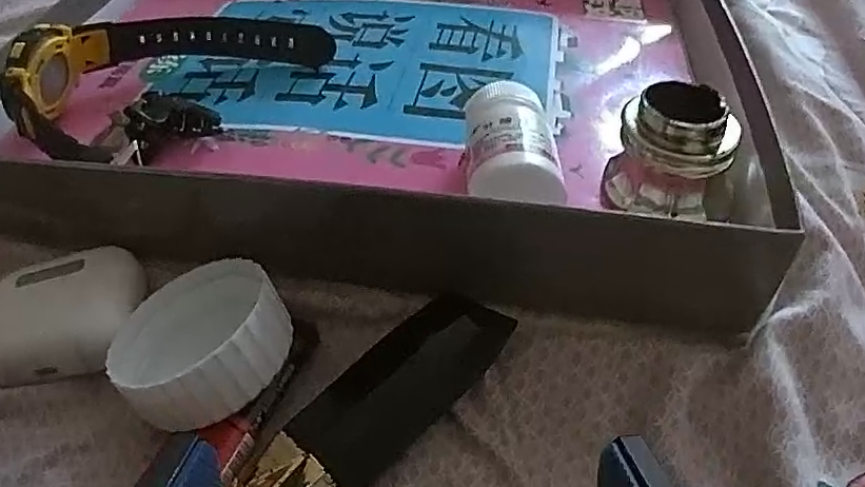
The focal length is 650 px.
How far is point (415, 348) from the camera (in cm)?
16.2
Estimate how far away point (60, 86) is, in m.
0.237
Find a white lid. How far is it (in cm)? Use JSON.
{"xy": [205, 344], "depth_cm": 15.6}
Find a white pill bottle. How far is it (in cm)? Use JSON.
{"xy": [510, 139], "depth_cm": 17.4}
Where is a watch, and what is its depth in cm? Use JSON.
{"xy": [47, 58], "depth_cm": 22.2}
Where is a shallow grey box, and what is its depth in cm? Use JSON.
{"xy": [709, 277], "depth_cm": 15.6}
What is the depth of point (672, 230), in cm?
14.7
